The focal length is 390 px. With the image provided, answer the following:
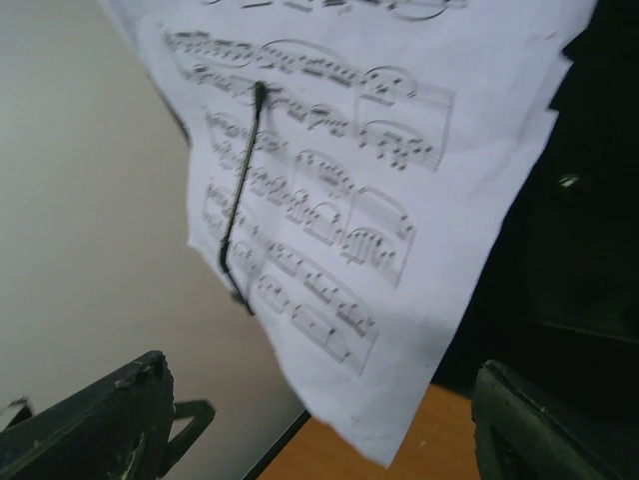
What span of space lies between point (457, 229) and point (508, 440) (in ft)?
0.205

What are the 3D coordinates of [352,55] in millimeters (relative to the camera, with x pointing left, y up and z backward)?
(-11, 59, -126)

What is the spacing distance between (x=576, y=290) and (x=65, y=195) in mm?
617

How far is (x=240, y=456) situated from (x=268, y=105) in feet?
2.497

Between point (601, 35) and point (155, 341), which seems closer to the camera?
point (601, 35)

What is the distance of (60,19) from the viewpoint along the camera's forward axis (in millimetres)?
525

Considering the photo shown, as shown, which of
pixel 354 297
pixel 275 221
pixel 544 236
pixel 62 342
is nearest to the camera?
pixel 544 236

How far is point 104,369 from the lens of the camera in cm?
59.7

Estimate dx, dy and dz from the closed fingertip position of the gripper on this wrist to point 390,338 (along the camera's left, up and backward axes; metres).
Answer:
(-0.026, -0.006, -0.055)

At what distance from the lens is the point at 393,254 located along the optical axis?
5.67 inches

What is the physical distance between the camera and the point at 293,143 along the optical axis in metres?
0.174

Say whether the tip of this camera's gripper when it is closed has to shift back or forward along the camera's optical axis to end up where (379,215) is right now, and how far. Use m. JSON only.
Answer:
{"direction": "forward", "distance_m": 0.051}

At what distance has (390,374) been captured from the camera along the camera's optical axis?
0.153 metres

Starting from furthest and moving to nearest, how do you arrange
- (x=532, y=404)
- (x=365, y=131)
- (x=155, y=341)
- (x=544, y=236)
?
1. (x=155, y=341)
2. (x=365, y=131)
3. (x=544, y=236)
4. (x=532, y=404)

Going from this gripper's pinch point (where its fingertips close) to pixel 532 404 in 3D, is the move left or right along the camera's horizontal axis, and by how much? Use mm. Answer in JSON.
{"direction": "right", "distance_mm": 37}

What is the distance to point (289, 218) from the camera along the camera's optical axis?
190 millimetres

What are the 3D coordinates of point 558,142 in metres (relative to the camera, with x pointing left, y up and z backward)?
(-0.060, 0.024, -0.097)

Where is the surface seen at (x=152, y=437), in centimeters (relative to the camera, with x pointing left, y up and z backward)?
(3.6, -4.3, -8.4)

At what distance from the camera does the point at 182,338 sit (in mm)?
672

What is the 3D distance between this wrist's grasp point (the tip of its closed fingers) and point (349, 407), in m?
0.090

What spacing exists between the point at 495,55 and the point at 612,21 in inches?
0.91

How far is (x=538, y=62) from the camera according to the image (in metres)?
0.090

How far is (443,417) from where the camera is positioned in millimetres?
620

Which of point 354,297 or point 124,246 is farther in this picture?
point 124,246

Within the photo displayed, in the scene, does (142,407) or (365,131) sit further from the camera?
(365,131)

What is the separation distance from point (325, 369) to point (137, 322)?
538 mm
